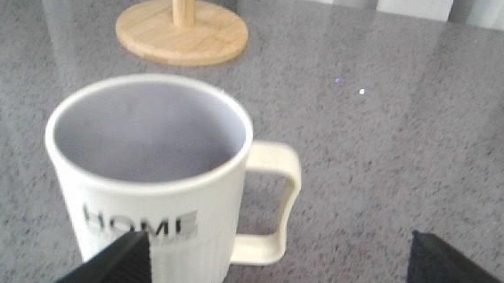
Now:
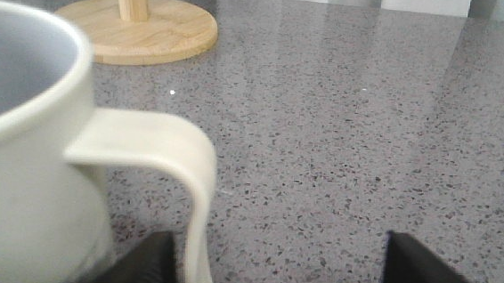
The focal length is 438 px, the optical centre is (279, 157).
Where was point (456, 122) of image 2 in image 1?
[426, 120]
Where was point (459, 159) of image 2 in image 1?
[426, 149]
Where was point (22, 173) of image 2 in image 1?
[238, 174]
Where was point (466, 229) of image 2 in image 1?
[424, 197]
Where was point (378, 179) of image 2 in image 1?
[370, 162]
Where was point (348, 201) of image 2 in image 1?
[351, 177]
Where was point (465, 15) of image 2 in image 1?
[445, 19]
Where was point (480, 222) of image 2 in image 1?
[434, 193]
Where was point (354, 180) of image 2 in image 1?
[354, 163]
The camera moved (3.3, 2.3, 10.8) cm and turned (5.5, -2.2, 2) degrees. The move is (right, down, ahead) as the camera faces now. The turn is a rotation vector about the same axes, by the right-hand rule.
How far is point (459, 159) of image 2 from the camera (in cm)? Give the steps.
In image 1: (426, 149)
Lens distortion: small
With the camera's turn undone = (426, 149) rotated by (-5.5, 2.2, -2) degrees = (446, 186)
Parallax in y = 186 − 159 = 27 px
Pixels from centre = 186 − 157 = 29 px
Depth = (focal length × move down − pixels from centre × move ahead) / parallax = (438 × 2.3 − 29 × 10.8) / 27 = (1007.4 − 313.2) / 27 = 694.2 / 27 = 25.7 cm
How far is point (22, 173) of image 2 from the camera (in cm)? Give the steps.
In image 1: (238, 174)
Lens distortion: small
With the camera's turn undone = (238, 174) rotated by (-5.5, 2.2, -2) degrees = (256, 217)
Parallax in x = 256 − 22 = 234 px
Pixels from centre = 256 − 279 = -23 px
Depth = (focal length × move right − pixels from centre × move ahead) / parallax = (438 × 3.3 − (-23) × 10.8) / 234 = (1445.4 − (-248.4)) / 234 = 1693.8 / 234 = 7.2 cm
